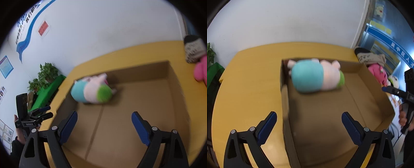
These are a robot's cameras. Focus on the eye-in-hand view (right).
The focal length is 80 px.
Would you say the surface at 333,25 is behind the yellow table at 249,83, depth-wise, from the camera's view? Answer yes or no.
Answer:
yes
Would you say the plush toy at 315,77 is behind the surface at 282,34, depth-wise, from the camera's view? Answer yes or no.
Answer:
no
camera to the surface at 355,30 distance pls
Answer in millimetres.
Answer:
It's about 653 mm away.
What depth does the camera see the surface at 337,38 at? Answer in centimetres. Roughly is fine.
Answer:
The depth is 74 cm.
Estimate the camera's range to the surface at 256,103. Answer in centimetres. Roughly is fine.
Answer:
The depth is 23 cm.
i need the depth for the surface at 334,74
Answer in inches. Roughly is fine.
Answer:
The surface at 334,74 sits about 10 in away.
